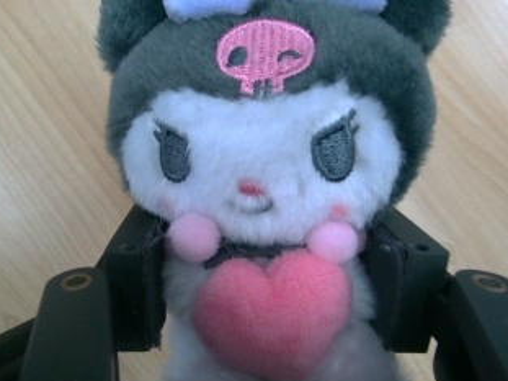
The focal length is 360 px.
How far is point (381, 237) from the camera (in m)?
0.080
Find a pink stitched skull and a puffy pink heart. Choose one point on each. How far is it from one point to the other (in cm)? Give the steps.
Pink stitched skull: pixel (267, 48), depth ≈ 6.9 cm
Puffy pink heart: pixel (271, 311), depth ≈ 7.2 cm
Offset in the image plane ≈ 5.2 cm
Depth offset = 7.2 - 6.9 = 0.3 cm
Straight-line distance = sqrt(offset in the image plane^2 + depth offset^2) = sqrt(5.2^2 + 0.3^2) = 5.2 cm
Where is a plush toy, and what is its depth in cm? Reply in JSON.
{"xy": [271, 123], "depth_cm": 7.1}
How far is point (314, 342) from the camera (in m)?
0.071
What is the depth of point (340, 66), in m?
0.069
